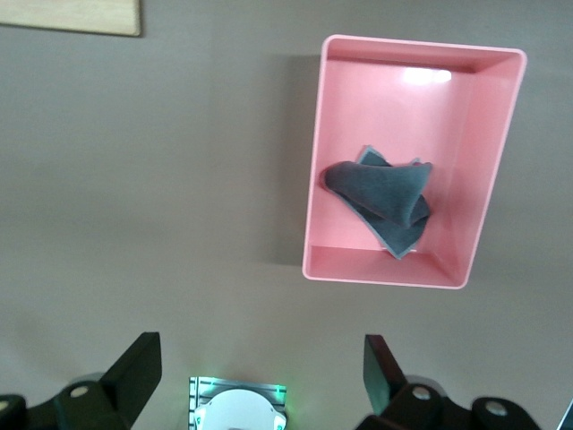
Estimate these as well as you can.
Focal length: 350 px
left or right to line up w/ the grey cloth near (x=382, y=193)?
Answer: right
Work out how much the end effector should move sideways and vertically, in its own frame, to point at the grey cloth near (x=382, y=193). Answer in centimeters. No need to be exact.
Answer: right: 15 and up: 5
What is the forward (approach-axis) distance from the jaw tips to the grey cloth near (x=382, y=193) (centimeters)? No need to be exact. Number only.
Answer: 34
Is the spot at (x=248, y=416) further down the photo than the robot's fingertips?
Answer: yes
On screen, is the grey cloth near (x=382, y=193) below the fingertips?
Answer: no
